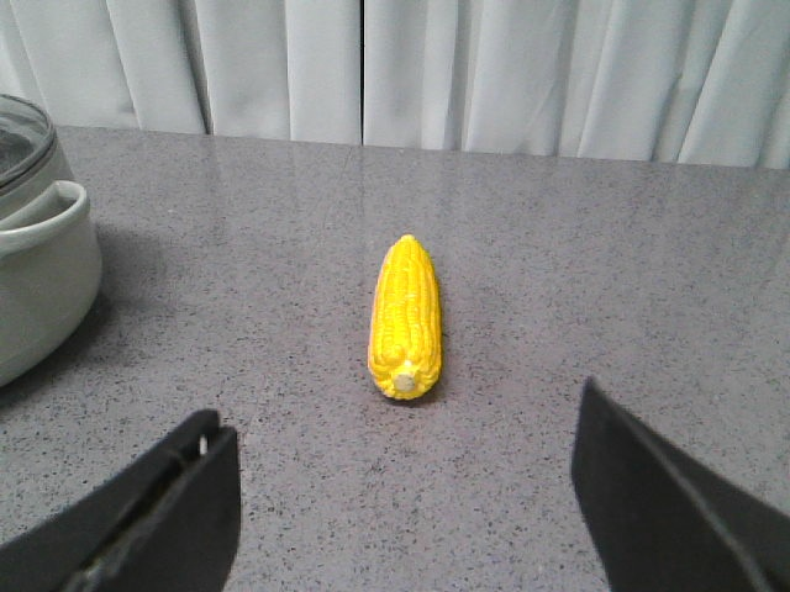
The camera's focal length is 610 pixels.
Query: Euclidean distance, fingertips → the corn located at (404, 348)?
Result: 26.8 cm.
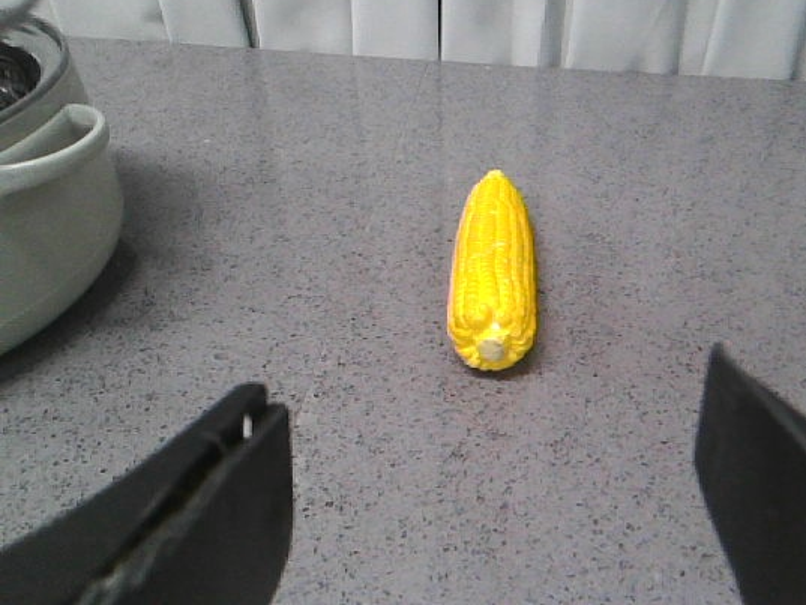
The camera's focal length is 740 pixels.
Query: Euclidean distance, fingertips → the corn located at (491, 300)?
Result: 27.0 cm.
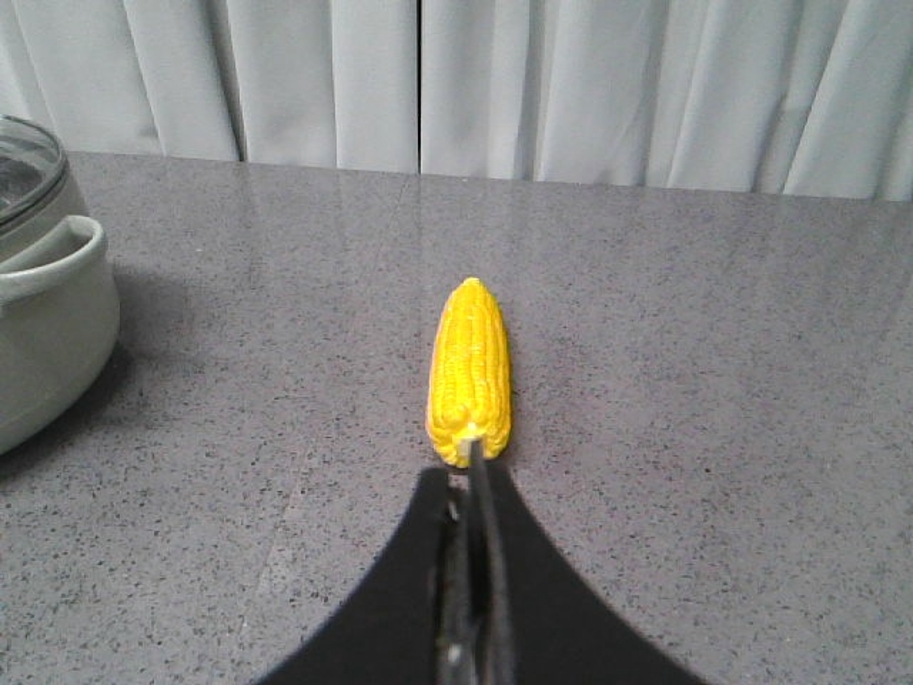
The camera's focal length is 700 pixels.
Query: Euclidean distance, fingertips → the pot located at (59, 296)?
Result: 34.3 cm.
